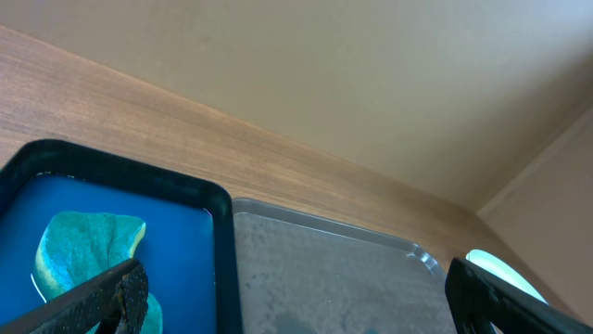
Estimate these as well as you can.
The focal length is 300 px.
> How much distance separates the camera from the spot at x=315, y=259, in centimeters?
Approximately 38.6 cm.
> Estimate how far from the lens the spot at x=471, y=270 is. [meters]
Approximately 0.082 m.
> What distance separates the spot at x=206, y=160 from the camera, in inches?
Approximately 17.3 in.
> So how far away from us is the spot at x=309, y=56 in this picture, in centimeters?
Approximately 57.9 cm.
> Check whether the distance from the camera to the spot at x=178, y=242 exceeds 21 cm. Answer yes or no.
Yes.
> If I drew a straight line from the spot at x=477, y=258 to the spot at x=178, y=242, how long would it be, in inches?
Approximately 24.1 in.
